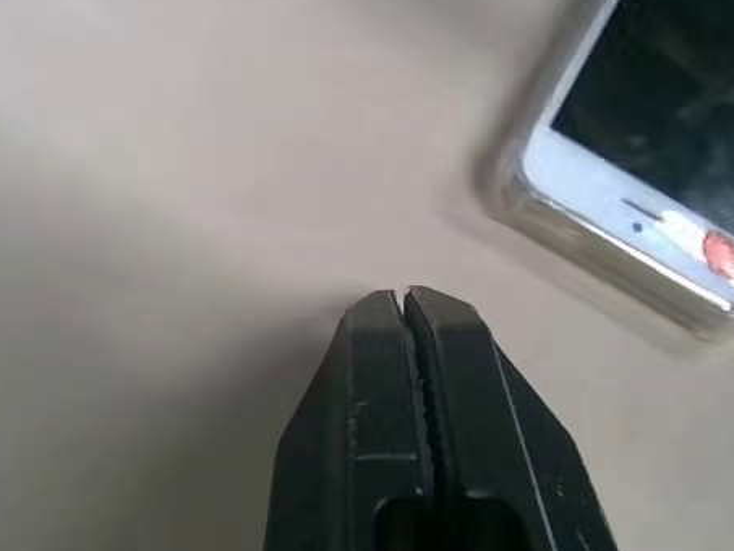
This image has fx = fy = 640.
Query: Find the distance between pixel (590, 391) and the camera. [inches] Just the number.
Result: 4.4
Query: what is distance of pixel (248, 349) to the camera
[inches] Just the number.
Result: 3.9
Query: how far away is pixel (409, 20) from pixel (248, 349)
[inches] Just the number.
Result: 3.3
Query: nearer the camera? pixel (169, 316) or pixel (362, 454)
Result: pixel (362, 454)
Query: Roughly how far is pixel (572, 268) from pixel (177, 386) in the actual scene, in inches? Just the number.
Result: 3.0
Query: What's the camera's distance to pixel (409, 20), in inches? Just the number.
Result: 5.6
